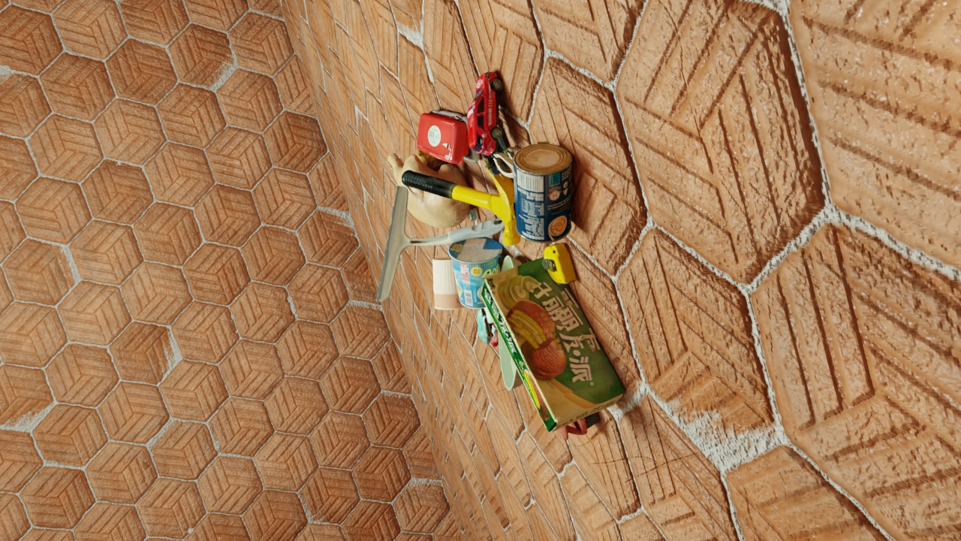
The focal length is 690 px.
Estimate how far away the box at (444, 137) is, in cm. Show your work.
Edges: (445, 110), (445, 162)
Real size ≈ 9.5 cm
Size in the image = 162 - 110 = 52 px
Depth = focal length · real size / size in the image = 690 · 9.5 / 52 = 126.1 cm
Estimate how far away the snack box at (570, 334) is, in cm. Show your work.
Edges: (514, 267), (588, 415)
Real size ≈ 24.2 cm
Size in the image = √((588 - 514)² + (415 - 267)²) = 165 px
Depth = focal length · real size / size in the image = 690 · 24.2 / 165 = 101.2 cm
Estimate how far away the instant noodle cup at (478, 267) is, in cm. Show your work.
Edges: (475, 237), (475, 308)
Real size ≈ 13.0 cm
Size in the image = 308 - 237 = 71 px
Depth = focal length · real size / size in the image = 690 · 13.0 / 71 = 126.3 cm
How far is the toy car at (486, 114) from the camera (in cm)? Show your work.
Edges: (485, 72), (485, 155)
Real size ≈ 12.2 cm
Size in the image = 155 - 72 = 83 px
Depth = focal length · real size / size in the image = 690 · 12.2 / 83 = 101.4 cm
